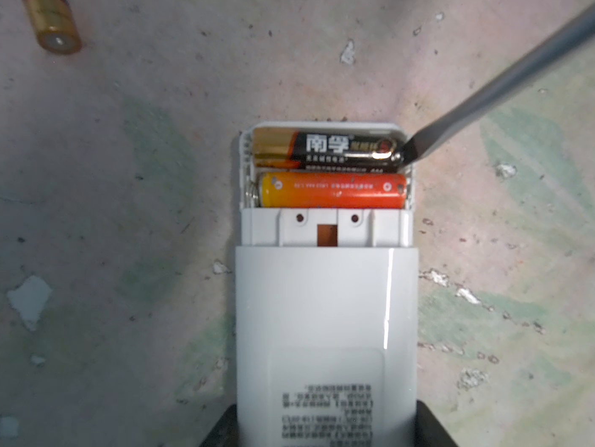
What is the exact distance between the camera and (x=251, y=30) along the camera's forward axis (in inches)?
3.87

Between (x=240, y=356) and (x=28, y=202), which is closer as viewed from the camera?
(x=240, y=356)

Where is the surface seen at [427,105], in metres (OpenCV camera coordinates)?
(0.043, -0.036, 0.093)

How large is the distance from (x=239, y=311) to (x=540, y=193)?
0.104m

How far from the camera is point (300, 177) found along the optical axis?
0.273ft

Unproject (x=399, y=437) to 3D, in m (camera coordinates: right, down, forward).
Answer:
(0.029, 0.057, 0.074)

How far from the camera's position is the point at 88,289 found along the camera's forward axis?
100 mm

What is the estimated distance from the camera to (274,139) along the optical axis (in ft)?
0.280

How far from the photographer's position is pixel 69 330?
100 mm

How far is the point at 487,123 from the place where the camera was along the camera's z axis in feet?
0.300

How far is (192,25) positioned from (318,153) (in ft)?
0.191

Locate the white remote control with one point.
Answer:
(326, 306)

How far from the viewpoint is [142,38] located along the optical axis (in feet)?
0.331

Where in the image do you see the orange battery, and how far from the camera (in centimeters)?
[331,191], 8.2 centimeters

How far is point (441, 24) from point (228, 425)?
0.132m

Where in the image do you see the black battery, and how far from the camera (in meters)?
(326, 147), 0.082 meters

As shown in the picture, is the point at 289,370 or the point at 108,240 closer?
the point at 289,370

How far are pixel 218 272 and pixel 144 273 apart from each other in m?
0.024

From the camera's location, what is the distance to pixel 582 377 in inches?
3.39

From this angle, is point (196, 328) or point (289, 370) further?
point (196, 328)
